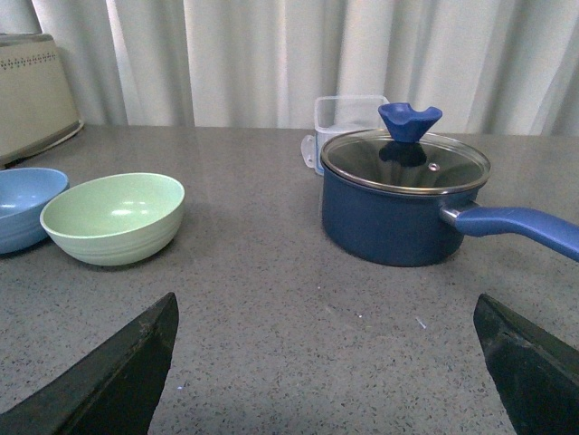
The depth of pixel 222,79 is seventy-three centimetres.
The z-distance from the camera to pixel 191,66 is seventy-two centimetres.
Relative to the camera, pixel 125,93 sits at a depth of seventy-six centimetres.
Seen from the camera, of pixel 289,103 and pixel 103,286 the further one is pixel 289,103.
